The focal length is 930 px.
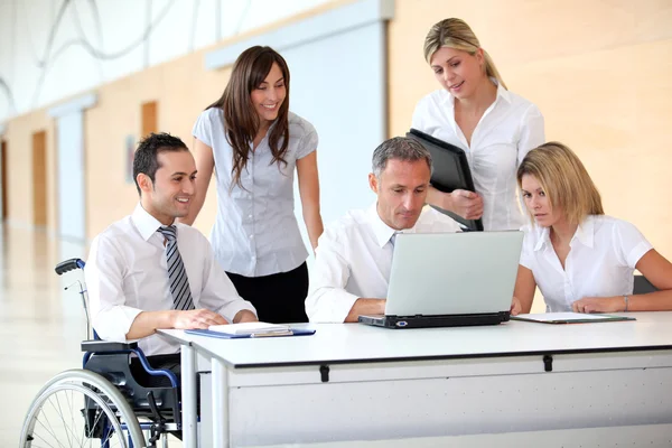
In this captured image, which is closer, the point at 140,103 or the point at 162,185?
the point at 162,185

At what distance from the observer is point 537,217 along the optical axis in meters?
3.39

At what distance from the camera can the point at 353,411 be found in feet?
7.30

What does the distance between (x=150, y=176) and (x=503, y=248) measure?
1.23 m

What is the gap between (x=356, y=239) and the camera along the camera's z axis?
321 cm

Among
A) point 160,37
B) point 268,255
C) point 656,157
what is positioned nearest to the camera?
point 268,255

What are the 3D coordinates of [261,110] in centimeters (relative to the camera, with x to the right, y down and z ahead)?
(-30, -46, 372)

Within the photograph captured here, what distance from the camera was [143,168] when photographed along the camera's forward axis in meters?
3.15

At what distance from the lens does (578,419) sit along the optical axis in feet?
7.80

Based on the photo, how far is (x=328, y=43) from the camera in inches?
368

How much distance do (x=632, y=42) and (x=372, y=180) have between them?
3351mm

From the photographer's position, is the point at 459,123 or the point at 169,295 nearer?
the point at 169,295

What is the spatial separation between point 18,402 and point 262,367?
12.2 ft

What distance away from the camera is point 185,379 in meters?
2.41

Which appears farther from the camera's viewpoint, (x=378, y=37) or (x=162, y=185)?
(x=378, y=37)

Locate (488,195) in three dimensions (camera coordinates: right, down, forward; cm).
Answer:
(65, -12, 395)

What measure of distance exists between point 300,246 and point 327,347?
1.69 metres

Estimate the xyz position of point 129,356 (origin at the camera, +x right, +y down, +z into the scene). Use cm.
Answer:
(-63, 41, 283)

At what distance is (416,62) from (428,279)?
18.8 ft

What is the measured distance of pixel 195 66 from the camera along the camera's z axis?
13430 mm

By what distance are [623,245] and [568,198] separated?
0.26 meters

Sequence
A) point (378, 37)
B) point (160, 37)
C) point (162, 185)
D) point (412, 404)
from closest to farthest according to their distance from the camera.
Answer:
point (412, 404) < point (162, 185) < point (378, 37) < point (160, 37)

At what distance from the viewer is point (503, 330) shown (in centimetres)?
271
